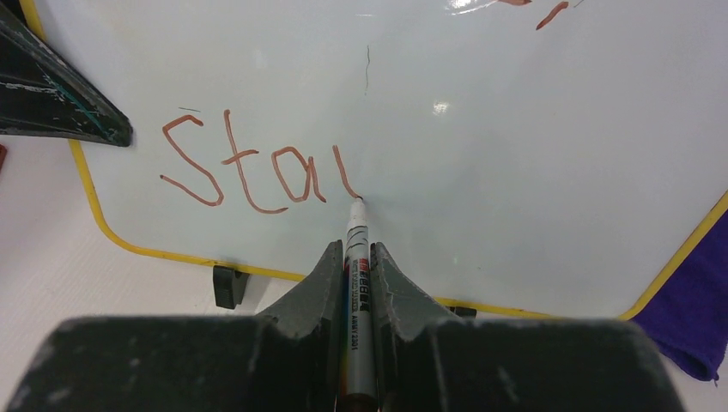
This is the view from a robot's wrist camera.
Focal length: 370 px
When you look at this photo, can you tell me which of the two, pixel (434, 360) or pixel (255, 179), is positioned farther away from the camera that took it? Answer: Farther: pixel (255, 179)
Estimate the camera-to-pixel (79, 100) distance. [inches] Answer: The depth is 7.5 inches.
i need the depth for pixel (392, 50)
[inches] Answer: 7.0 inches from the camera.
